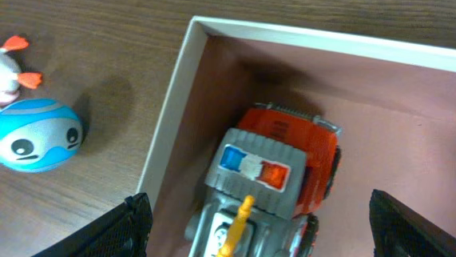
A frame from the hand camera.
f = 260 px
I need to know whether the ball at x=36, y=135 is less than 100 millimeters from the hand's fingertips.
No.
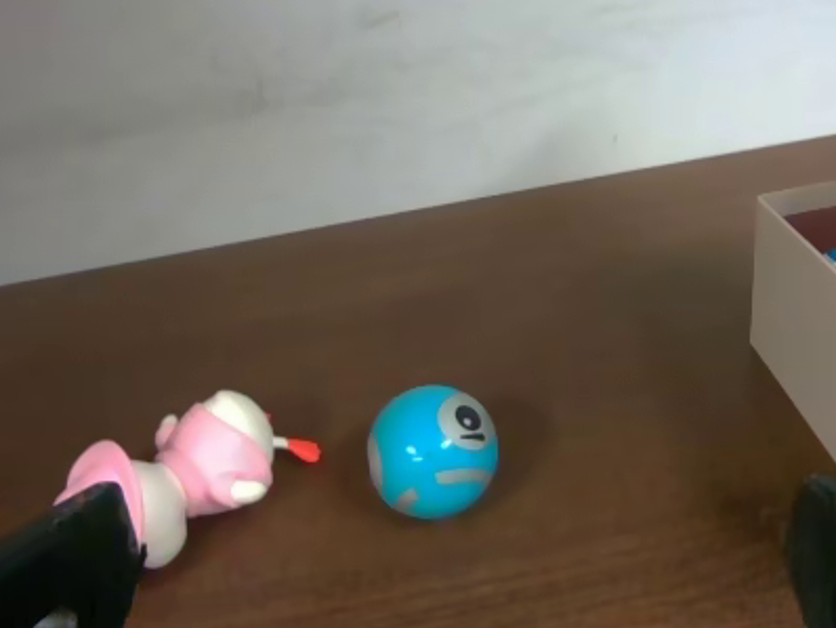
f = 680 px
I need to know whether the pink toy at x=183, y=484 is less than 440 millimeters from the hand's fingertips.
Yes.
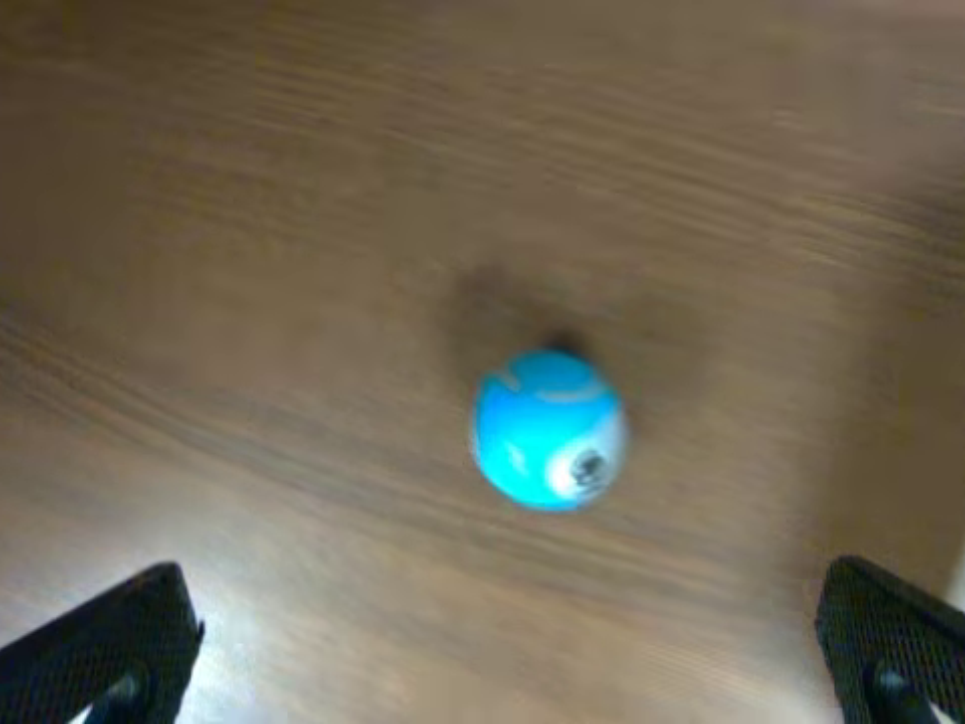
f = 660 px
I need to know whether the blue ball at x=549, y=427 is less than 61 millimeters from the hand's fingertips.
No.
